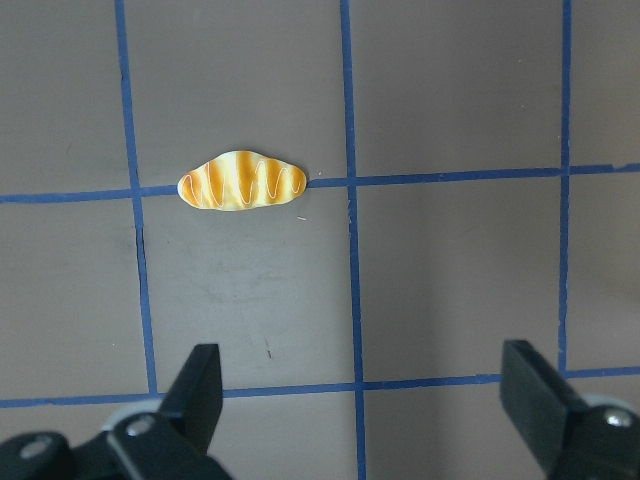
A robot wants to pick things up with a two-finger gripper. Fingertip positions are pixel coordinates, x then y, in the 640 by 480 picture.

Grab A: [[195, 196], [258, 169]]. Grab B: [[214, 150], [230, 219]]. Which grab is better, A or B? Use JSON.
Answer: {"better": "B", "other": "too_narrow"}

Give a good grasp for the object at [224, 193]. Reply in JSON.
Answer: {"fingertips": [[239, 142], [248, 217]]}

